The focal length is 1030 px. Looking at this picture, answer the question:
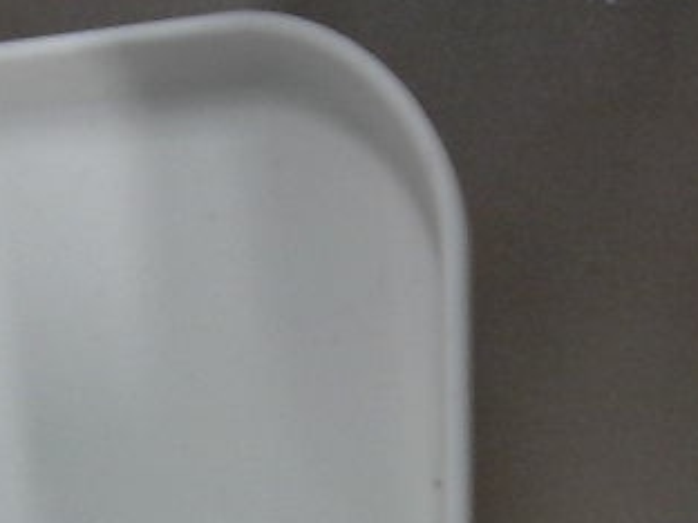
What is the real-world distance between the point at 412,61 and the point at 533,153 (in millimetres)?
35

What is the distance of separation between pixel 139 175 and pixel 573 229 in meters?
0.097

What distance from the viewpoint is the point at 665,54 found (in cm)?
23.5

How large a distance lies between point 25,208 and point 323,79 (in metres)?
0.066

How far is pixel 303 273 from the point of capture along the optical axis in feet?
0.677

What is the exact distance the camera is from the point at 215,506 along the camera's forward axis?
0.203 meters

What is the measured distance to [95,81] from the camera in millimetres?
215

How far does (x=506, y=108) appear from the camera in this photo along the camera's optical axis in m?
0.239

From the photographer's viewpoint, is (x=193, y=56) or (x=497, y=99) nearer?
(x=193, y=56)

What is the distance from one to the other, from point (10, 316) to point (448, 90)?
0.108m

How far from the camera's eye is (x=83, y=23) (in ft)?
0.824

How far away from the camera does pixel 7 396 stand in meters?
0.212

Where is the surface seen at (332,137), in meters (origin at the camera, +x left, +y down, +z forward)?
(0.003, -0.025, 0.211)

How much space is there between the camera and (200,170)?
0.212 metres

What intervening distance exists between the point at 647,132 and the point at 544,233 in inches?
1.25

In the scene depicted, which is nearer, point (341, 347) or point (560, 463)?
point (341, 347)

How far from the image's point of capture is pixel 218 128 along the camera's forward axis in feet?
0.699

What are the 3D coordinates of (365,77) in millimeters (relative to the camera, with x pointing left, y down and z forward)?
(-3, -37, 213)

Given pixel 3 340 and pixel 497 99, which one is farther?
pixel 497 99

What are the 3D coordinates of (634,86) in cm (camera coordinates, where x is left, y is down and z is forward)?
(-6.4, -3.9, 23.5)

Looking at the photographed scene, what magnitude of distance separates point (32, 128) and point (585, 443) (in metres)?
0.139
